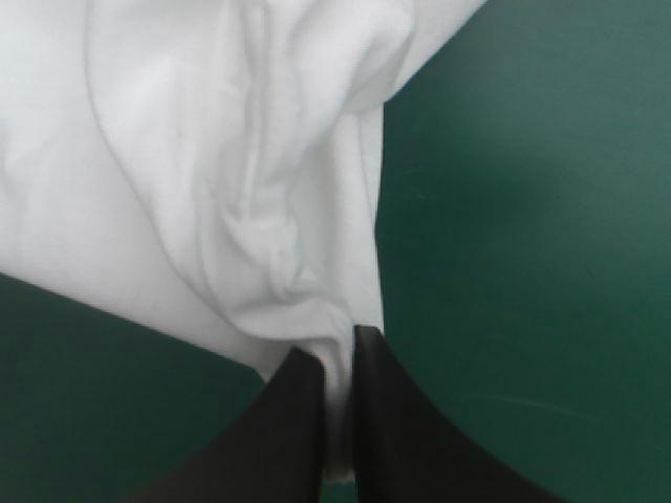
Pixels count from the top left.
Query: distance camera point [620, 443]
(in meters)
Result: 0.175
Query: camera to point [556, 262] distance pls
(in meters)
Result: 0.158
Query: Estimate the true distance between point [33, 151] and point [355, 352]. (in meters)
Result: 0.119
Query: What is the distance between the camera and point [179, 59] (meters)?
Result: 0.137
